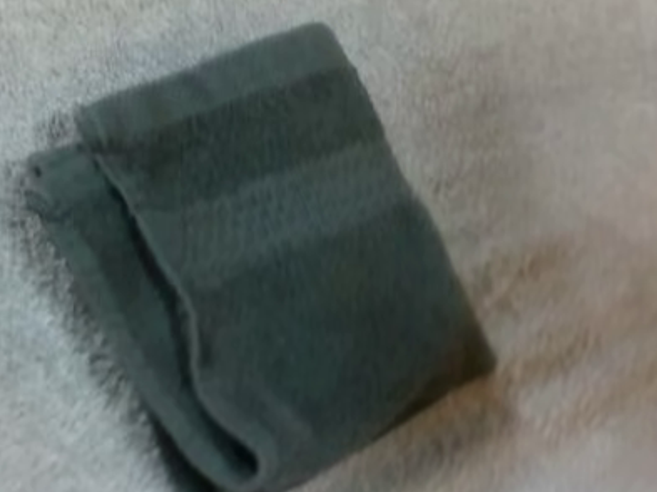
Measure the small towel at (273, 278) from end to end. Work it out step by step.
True size ≈ 14.3 cm
Edge pixels: (159, 80), (368, 441)
Apparent size = √((368 − 159)² + (441 − 80)²) = 417 px
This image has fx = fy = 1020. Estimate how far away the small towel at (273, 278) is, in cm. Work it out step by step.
Depth = focal length × true size / apparent size = 1020 × 14.3 / 417 = 35.0 cm
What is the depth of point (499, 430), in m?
0.417
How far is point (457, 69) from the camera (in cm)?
47.2
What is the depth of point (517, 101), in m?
0.488
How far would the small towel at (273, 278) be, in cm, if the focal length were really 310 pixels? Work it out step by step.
Depth = focal length × true size / apparent size = 310 × 14.3 / 417 = 10.6 cm
